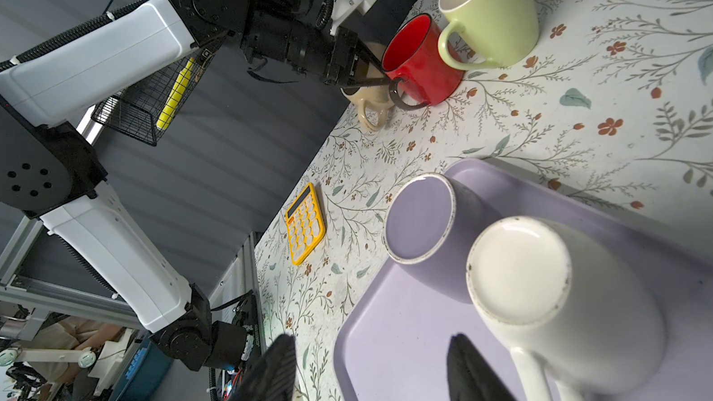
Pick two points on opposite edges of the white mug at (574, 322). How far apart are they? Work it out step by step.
Real size ≈ 10.9 cm
Opposite edges: (519, 215), (612, 394)
Apparent size = √((612 − 519)² + (394 − 215)²) = 202 px
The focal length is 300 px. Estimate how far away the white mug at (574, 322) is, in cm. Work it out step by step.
Distance = focal length × real size ÷ apparent size = 300 × 10.9 ÷ 202 = 16.2 cm
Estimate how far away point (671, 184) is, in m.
0.20
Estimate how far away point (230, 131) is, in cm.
67.9
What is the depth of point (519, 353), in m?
0.14
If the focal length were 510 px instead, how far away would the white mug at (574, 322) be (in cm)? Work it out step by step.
Distance = focal length × real size ÷ apparent size = 510 × 10.9 ÷ 202 = 27.5 cm
